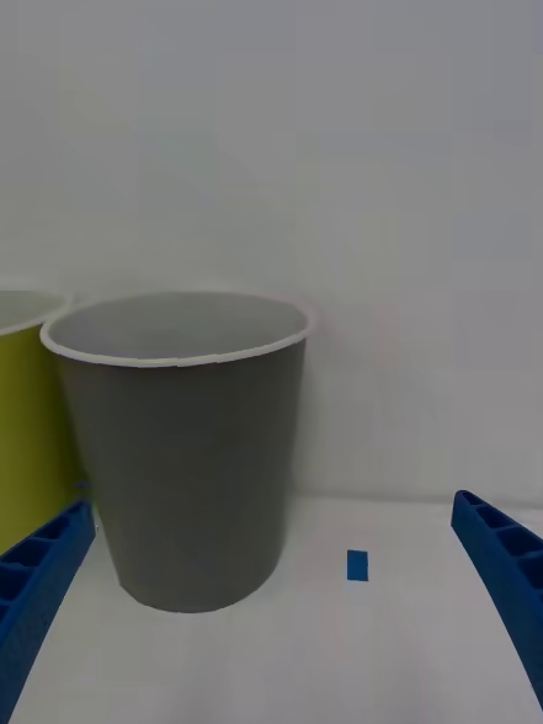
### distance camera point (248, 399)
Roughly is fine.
0.32m

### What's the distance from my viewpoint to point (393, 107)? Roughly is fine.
0.41m

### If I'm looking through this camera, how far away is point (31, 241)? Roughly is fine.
0.48m

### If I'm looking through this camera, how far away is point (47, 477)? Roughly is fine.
0.43m

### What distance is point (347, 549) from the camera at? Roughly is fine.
0.46m

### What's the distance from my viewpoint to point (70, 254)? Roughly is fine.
0.48m

